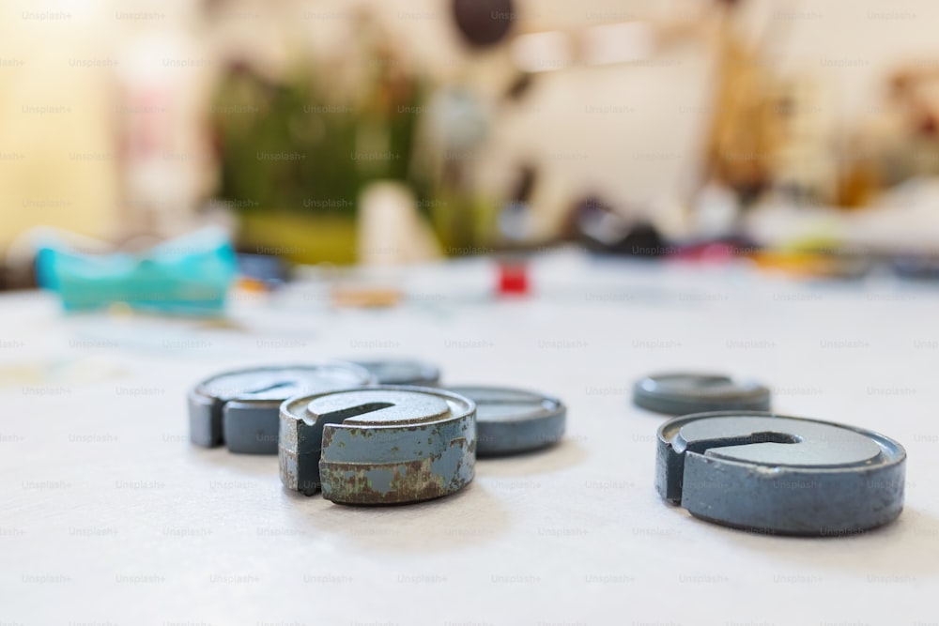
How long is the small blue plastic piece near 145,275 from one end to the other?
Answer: roughly 0.120 meters
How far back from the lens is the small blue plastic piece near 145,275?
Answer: roughly 0.764 meters
